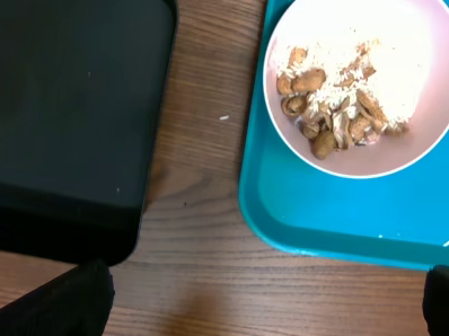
Is the left half of the image free of the part of the black tray near (44, 23)? no
If the photo were rotated a quarter turn counterclockwise, would the black tray near (44, 23) end up nearer the top or bottom? bottom
